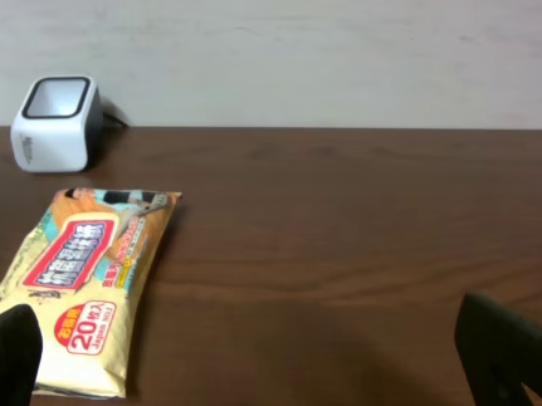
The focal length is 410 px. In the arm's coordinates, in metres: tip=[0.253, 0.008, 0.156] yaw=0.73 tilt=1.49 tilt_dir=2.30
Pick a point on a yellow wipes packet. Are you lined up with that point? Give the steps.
Yellow wipes packet: pixel (77, 272)
Spot straight below the gripper: below the image
Error right in the image: about -0.119 m
Error up in the image: about 0.159 m
Image right, in the arm's axes = (cos(yaw), sin(yaw)) = (cos(0.73), sin(0.73)) = (0.745, 0.667)
Image up, in the arm's axes = (-sin(yaw), cos(yaw)) = (-0.667, 0.745)
Move = error right * image right + error up * image up = -0.119 * (0.745, 0.667) + 0.159 * (-0.667, 0.745) = (-0.195, 0.039) m
Goal = tip + move = (0.253, 0.008) + (-0.195, 0.039) = (0.058, 0.047) m
Length of the move = sqrt((-0.195)^2 + 0.039^2) = 0.199 m
Lined up (within 0.02 m)? 0.199 >= 0.02, so no
